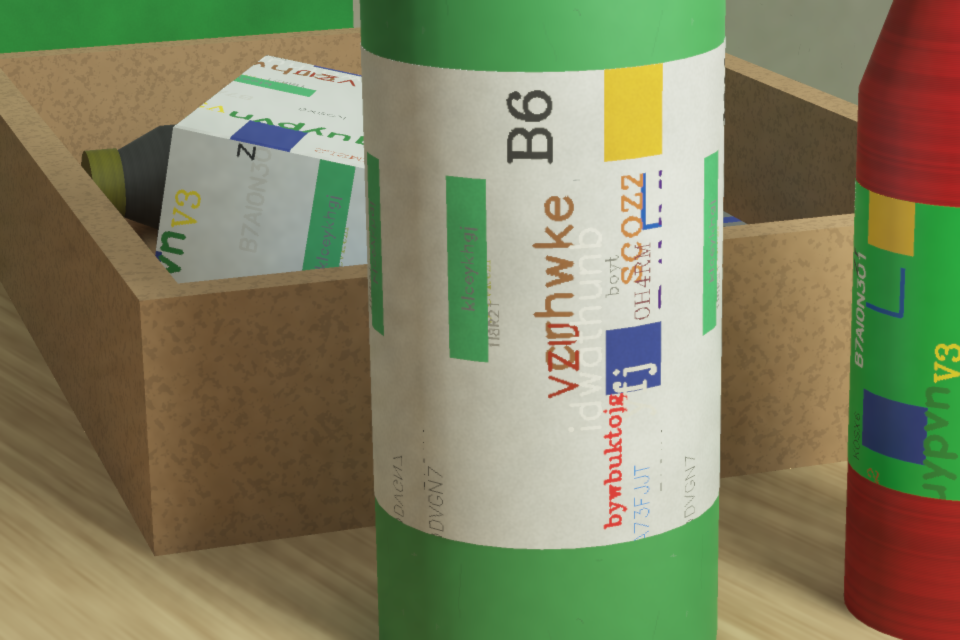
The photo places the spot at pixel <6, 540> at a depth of 69.5 cm.
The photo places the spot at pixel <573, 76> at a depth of 54.3 cm.
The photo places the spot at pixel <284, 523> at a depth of 69.2 cm.
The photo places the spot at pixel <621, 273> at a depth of 56.0 cm.
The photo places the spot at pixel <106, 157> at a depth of 99.6 cm.
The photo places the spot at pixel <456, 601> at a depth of 58.7 cm.
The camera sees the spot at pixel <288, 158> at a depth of 80.5 cm.
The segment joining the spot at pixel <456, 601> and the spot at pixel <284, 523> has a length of 11.7 cm.
